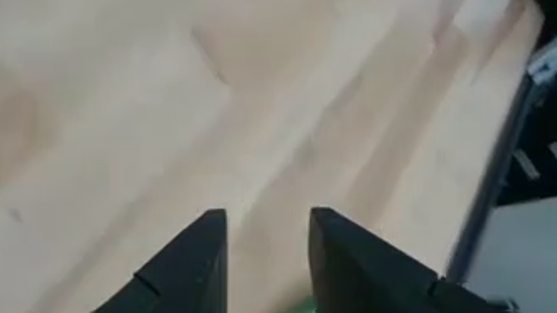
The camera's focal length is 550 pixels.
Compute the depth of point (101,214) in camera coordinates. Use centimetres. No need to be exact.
The depth is 24 cm.

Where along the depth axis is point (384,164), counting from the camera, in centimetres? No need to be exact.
Around 38 cm.

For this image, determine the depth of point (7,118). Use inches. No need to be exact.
About 9 in.

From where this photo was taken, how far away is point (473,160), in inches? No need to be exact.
Its depth is about 18 in.

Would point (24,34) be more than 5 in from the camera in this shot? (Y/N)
Y

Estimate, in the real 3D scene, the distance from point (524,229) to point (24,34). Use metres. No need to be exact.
Straight line: 2.23 m.

